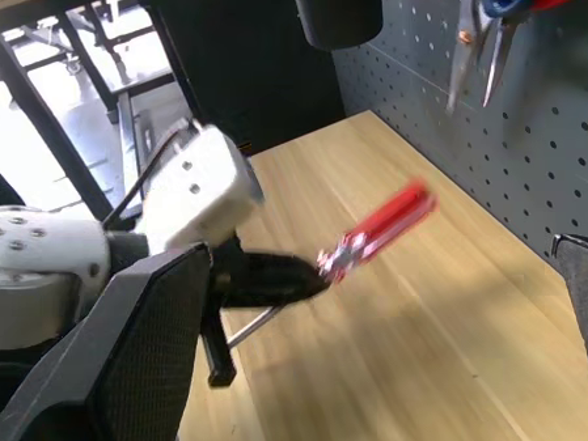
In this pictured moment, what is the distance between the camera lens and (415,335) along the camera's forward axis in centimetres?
35.0

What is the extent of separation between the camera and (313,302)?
400mm

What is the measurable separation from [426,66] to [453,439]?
12.08 inches

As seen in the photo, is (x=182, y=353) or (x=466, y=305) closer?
(x=182, y=353)

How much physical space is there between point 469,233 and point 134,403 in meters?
0.37

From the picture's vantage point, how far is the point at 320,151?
571 mm

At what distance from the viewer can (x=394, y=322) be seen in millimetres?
365

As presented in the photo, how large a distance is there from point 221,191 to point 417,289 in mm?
193

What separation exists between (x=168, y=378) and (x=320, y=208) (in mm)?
409

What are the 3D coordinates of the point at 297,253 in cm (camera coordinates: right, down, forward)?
(0.4, 2.9, 44.9)

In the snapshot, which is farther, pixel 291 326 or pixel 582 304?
pixel 291 326

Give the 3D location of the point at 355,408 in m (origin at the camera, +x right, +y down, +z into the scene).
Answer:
(0.039, 0.118, 0.322)

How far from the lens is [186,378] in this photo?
0.09m

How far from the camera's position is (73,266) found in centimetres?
26.8

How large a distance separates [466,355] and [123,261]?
21.8 centimetres

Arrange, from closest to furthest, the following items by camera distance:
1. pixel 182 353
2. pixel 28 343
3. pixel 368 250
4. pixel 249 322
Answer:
pixel 182 353
pixel 28 343
pixel 368 250
pixel 249 322

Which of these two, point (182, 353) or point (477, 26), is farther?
point (477, 26)

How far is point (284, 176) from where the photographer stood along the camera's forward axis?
1.809 feet

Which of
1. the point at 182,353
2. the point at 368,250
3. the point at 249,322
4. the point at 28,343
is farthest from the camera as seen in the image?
the point at 249,322

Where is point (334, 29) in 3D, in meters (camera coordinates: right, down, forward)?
(0.032, -0.147, 0.391)

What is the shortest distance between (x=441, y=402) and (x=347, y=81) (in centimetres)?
49.2

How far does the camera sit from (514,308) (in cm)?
34.3

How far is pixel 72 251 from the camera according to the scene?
0.27 m
